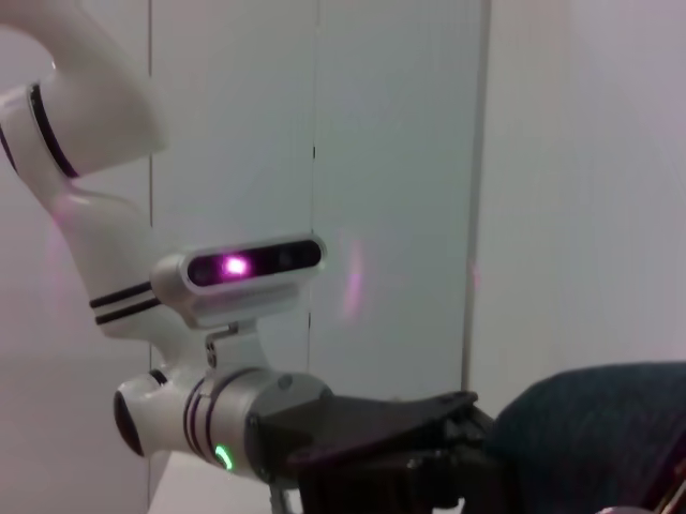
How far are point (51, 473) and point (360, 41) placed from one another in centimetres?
120.7

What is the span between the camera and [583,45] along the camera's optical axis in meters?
0.944

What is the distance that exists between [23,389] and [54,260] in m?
0.312

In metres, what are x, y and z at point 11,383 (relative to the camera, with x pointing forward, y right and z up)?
(1.489, -0.770, -0.283)

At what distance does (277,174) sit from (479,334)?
559 mm

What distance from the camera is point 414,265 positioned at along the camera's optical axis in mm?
1425

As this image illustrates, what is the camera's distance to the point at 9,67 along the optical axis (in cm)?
135.2

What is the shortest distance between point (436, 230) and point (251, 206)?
16.04 inches

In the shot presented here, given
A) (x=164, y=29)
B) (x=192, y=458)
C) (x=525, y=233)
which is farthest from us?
(x=164, y=29)

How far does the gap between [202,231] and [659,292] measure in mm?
943

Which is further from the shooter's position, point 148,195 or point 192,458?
point 148,195

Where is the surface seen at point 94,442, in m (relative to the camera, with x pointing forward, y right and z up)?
(1.504, -0.586, -0.421)

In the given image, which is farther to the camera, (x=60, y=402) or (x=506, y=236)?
(x=60, y=402)

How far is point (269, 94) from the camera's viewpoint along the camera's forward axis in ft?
4.521

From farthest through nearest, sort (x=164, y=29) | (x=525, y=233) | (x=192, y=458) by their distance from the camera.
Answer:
1. (x=164, y=29)
2. (x=525, y=233)
3. (x=192, y=458)

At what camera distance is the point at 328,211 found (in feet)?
4.621

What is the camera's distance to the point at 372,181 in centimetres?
140.1

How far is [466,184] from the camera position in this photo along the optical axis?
55.17 inches

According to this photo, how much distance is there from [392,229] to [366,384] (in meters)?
0.358

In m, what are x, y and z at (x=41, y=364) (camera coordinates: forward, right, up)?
(1.479, -0.697, -0.237)

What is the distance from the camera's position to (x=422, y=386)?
4.817 ft

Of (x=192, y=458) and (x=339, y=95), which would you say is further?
(x=339, y=95)

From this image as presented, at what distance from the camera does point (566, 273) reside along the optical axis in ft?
3.300
